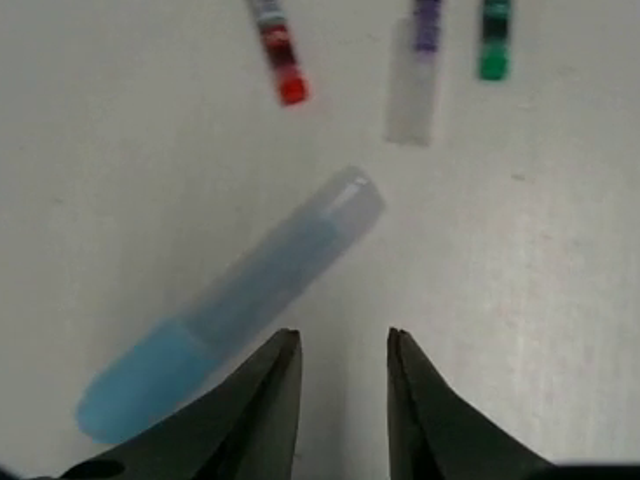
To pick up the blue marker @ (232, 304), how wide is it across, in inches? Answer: approximately 0.9in
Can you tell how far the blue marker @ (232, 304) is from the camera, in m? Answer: approximately 0.227m
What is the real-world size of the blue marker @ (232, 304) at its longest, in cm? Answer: approximately 12.6cm
